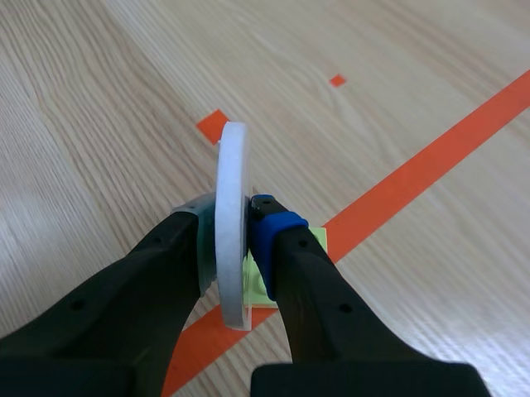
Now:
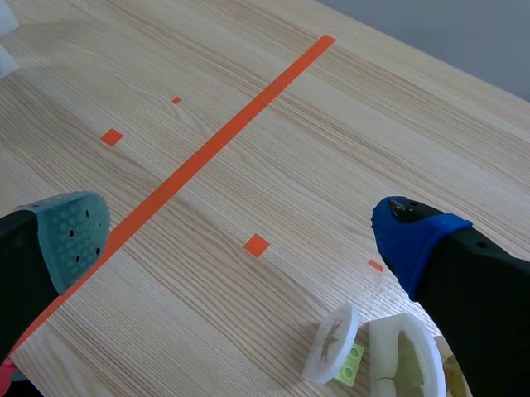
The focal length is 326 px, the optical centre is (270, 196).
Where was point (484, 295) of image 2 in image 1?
on the gripper
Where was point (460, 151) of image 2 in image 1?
out of view
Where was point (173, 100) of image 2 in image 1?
[332, 79]
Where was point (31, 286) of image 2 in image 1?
on the gripper
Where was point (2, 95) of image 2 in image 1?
[60, 21]
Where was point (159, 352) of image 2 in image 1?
out of view
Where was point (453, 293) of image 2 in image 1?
on the gripper
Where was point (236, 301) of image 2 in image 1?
out of view
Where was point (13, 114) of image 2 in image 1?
[68, 54]
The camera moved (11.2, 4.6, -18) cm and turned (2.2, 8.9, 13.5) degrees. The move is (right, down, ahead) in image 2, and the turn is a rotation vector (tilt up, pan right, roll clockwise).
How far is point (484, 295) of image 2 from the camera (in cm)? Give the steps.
In image 1: it moves with the camera, so can't triangulate
Estimated depth ≈ 7.0 cm
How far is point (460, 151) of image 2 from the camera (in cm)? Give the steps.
In image 1: out of view, so can't triangulate
Estimated depth ≈ 39.8 cm
